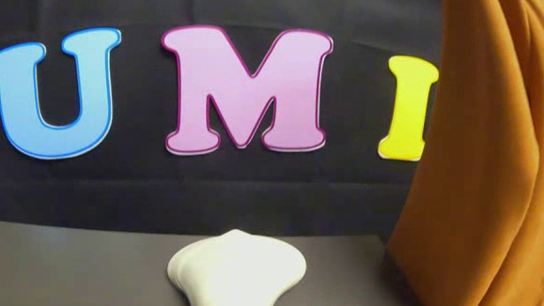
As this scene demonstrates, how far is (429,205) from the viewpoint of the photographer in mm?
238

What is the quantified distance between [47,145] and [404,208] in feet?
2.454

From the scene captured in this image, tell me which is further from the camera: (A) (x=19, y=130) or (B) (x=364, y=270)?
(A) (x=19, y=130)

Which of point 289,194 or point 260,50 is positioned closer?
point 260,50

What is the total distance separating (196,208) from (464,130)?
67.6cm

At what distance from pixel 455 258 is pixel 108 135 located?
2.308ft

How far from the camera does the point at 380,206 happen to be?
2.934 feet

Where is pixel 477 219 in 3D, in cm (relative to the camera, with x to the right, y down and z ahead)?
(15.5, 4.8, 18.6)

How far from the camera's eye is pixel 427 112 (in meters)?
0.836

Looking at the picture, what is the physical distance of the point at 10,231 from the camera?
29.1cm

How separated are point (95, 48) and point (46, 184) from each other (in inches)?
16.15

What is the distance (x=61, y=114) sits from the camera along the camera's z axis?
1.952 feet

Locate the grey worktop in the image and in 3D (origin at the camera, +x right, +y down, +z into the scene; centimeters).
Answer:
(36, 286), at (-23.4, 14.7, 21.2)

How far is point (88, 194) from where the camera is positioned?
670mm

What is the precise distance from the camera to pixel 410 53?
77.1 centimetres

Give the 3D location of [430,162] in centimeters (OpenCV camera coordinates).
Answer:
(13.4, 0.5, 23.6)

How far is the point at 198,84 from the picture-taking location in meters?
0.667

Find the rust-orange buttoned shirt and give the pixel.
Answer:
[524,155]

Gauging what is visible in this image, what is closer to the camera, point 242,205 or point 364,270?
point 364,270
